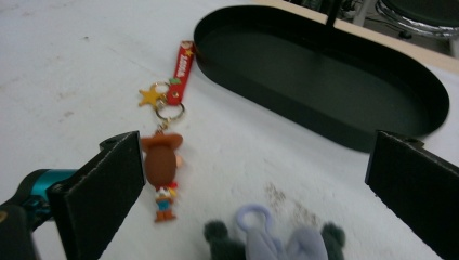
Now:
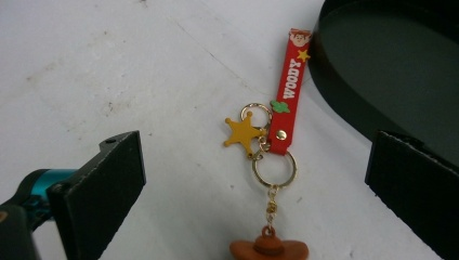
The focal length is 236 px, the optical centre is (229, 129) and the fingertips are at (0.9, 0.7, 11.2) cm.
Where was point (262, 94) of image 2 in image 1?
[165, 77]
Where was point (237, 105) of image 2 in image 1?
[148, 84]
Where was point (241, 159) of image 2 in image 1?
[150, 111]
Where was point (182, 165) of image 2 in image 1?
[110, 119]
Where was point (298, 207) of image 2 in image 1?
[186, 130]
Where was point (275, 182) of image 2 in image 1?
[169, 116]
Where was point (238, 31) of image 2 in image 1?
[150, 48]
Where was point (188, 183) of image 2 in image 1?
[114, 128]
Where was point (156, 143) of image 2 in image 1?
[93, 111]
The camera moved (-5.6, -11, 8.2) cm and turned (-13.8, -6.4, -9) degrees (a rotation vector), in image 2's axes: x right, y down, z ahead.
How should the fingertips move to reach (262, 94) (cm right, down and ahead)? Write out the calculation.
Same point in image 1: (165, 77)
Lens distortion: small
Corrected for the turn = (165, 77) rotated by (13.8, 6.4, 9) degrees = (202, 7)
Parallax in y = 7 - 94 = -87 px
Pixels from centre = 7 - 129 = -122 px
Depth = (focal length * move down - pixels from centre * move ahead) / parallax = (236 * (-11) - (-122) * 8.2) / (-87) = (-2596 - (-1000.4)) / (-87) = -1595.6 / (-87) = 18.3 cm
Right of the camera = (x - centre x) * depth / focal length = (262 - 229) * 18.3 / 236 = 2.6 cm
Down from the camera = (y - centre y) * depth / focal length = (94 - 129) * 18.3 / 236 = -2.7 cm
From the fingertips = (right, down, depth) - fingertips = (2.6, -2.7, 18.3) - (0.9, 0.7, 11.2) = (1.7, -3.4, 7.1) cm
Between the fingers? no
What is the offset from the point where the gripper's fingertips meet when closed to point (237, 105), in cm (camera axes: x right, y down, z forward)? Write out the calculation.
Same point in image 1: (148, 84)
Lens distortion: small
Corrected for the turn = (148, 84) rotated by (13.8, 6.4, 9) degrees = (184, 12)
Parallax in y = 12 - 105 = -93 px
Pixels from centre = 12 - 129 = -117 px
Depth = (focal length * move down - pixels from centre * move ahead) / parallax = (236 * (-11) - (-117) * 8.2) / (-93) = (-2596 - (-959.4)) / (-93) = -1636.6 / (-93) = 17.6 cm
Right of the camera = (x - centre x) * depth / focal length = (237 - 229) * 17.6 / 236 = 0.6 cm
Down from the camera = (y - centre y) * depth / focal length = (105 - 129) * 17.6 / 236 = -1.8 cm
From the fingertips = (right, down, depth) - fingertips = (0.6, -1.8, 17.6) - (0.9, 0.7, 11.2) = (-0.3, -2.5, 6.4) cm
Between the fingers? no
